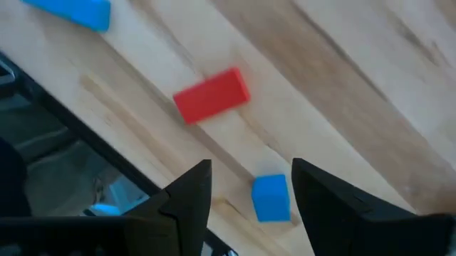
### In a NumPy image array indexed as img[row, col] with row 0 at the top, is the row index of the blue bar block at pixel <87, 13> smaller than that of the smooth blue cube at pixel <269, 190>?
Yes.

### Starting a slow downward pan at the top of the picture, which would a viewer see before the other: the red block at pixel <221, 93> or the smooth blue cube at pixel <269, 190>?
The red block.

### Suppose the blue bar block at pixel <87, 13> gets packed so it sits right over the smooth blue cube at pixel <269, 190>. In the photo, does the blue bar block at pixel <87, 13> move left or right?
Right.

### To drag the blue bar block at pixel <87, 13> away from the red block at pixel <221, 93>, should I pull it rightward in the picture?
No.

